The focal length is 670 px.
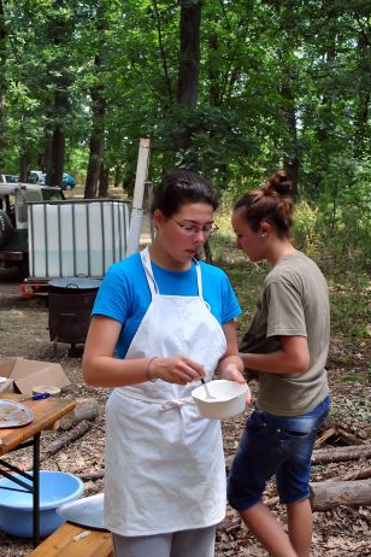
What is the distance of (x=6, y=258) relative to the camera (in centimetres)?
1317

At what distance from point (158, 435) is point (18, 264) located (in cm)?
1175

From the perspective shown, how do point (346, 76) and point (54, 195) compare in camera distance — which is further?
point (54, 195)

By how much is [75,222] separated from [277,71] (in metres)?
6.83

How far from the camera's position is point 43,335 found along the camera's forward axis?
9191 millimetres

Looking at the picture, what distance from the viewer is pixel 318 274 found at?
2775 millimetres

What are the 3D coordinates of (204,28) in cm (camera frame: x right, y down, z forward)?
(43, -575, 1537)

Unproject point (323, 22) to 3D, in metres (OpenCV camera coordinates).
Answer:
(2.03, -3.77, 9.83)

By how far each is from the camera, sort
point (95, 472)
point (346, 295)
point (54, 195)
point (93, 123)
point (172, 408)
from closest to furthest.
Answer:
1. point (172, 408)
2. point (95, 472)
3. point (346, 295)
4. point (54, 195)
5. point (93, 123)

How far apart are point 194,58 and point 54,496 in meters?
10.1

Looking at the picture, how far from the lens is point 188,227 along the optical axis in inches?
83.7

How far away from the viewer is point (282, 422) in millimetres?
2721

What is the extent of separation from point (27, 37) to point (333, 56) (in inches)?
290

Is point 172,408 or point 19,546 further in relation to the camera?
point 19,546

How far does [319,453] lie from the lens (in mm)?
4481

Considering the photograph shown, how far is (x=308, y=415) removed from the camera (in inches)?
108

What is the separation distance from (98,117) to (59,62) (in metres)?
1.93

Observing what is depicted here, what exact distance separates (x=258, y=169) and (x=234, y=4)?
3.27 metres

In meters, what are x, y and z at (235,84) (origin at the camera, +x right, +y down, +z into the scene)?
(1.19, -4.60, 15.93)

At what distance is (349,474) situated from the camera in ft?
13.6

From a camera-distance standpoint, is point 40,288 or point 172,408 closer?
point 172,408

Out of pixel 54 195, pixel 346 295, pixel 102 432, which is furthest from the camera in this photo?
pixel 54 195

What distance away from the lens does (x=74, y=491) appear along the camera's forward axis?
3.88m
